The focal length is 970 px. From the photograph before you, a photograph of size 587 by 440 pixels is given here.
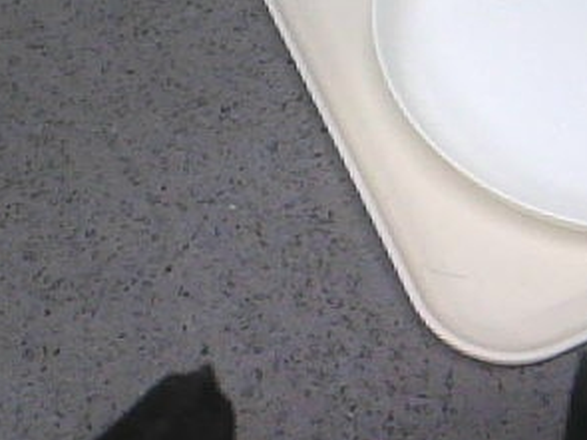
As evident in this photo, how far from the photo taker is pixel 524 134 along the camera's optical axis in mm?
336

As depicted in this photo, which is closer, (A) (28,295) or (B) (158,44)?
(A) (28,295)

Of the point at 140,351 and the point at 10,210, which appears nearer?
the point at 140,351

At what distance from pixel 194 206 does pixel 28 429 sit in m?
0.09

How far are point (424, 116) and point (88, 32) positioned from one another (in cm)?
13.9

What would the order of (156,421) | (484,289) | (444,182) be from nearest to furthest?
1. (156,421)
2. (484,289)
3. (444,182)

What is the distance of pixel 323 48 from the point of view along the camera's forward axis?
14.46 inches

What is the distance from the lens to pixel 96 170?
35.7 cm

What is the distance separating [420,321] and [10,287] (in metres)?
0.14

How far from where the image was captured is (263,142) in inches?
13.92

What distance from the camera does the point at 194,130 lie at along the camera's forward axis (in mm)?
360

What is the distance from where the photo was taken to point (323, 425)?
0.982 ft

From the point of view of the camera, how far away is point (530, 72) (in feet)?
1.14

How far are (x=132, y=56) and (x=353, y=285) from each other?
13.1cm

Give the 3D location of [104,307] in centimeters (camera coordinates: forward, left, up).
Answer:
(33.0, 6.2, -2.9)

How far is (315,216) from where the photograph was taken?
0.34 m

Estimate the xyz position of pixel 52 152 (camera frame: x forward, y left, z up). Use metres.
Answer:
(0.363, 0.086, 0.024)

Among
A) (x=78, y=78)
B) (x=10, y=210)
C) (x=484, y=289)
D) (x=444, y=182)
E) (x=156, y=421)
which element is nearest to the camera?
(x=156, y=421)

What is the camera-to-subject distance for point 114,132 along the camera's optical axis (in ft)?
1.20

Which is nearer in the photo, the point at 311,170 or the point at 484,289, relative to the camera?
the point at 484,289

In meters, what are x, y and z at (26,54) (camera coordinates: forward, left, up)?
(0.387, 0.101, 0.063)

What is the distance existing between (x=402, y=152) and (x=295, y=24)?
0.07m

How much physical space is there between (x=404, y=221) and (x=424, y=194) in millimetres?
13
